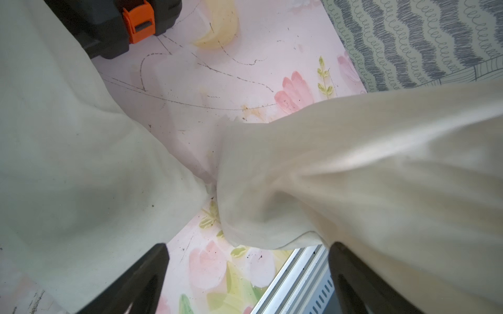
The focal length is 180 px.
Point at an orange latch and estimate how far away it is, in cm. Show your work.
Position in the image: (138, 18)
Opposite edges: (126, 25), (154, 18)
Apparent span = √((154 − 126)² + (25 − 18)²) = 29 px
Actual span ≈ 3.5 cm
Depth = focal length × actual span / apparent span = 180 × 3.5 / 29 = 21.7 cm
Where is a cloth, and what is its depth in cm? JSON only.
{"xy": [98, 195], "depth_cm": 14.1}
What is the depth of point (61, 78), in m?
0.129
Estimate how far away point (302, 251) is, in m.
0.345
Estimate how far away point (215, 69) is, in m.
0.313
